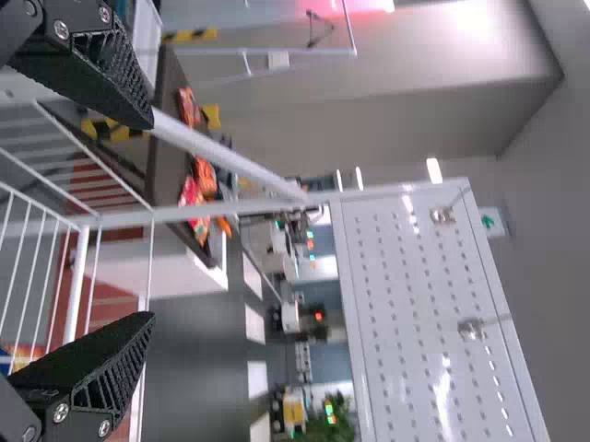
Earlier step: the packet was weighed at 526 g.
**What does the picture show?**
A sideways view from a gripper shows a white wire rack and perforated panel, with colourful packets on a dark surface and a blurry room with lights behind.

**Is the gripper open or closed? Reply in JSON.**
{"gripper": "open"}

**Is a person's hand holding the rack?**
No, no hand is visible.

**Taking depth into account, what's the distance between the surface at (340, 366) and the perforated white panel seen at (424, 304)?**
7.85 metres

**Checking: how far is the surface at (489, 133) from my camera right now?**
2.33 metres

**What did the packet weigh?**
526 g

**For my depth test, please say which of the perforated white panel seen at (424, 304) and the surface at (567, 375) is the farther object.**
The surface at (567, 375)

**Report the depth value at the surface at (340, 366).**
7.65 metres

